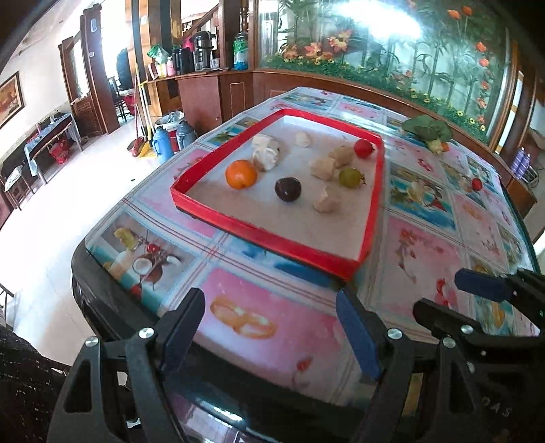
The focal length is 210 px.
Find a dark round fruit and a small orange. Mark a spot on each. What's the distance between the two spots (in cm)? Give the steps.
Dark round fruit: at (288, 186), depth ≈ 21.1 cm
Small orange: at (241, 174), depth ≈ 21.7 cm
Difference across the image ≈ 5.2 cm
Depth difference = 21.7 - 21.1 = 0.6 cm
Total distance = √(difference across the image² + depth difference²) = √(5.2² + 0.6²) = 5.2 cm
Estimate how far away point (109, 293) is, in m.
0.143
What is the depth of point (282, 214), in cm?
21.4
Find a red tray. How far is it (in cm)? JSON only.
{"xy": [341, 266], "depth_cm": 15.2}
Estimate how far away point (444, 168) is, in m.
0.328
